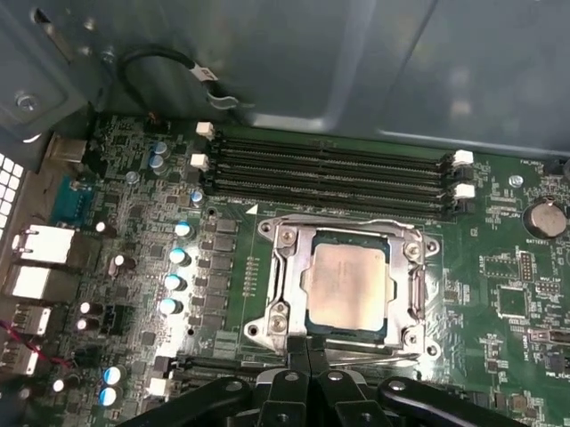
1. Figure out whether the spot at (58, 101) or the spot at (472, 264) is nearer the camera.
The spot at (58, 101)
2. Figure out whether the spot at (459, 27) or the silvery cpu cover near (288, 267) is nearer the camera.
The spot at (459, 27)
3. Let me check the distance from the spot at (459, 27) to the silvery cpu cover near (288, 267). Give it in inches.
5.2 in
